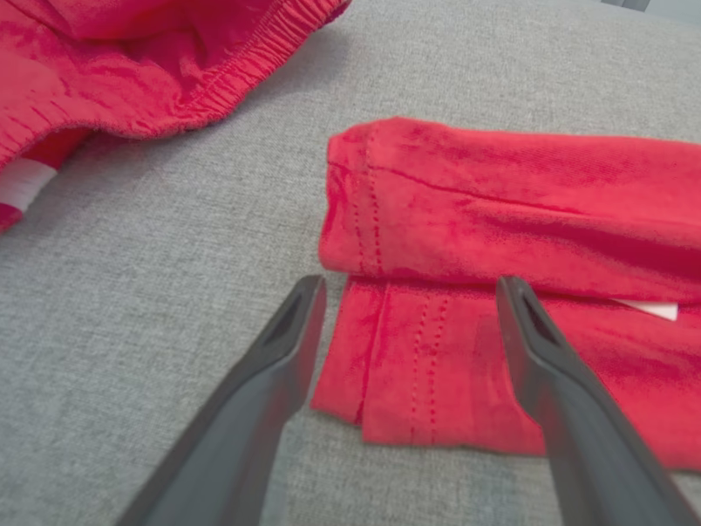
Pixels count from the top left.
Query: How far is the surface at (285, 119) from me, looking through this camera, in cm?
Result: approx. 17.7 cm
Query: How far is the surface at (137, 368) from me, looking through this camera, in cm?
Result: approx. 11.9 cm
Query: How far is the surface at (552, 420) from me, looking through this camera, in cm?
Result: approx. 7.1 cm
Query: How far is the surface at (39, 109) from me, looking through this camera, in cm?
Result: approx. 12.8 cm
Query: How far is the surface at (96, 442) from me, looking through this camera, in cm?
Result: approx. 10.9 cm
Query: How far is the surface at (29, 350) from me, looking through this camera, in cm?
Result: approx. 12.2 cm
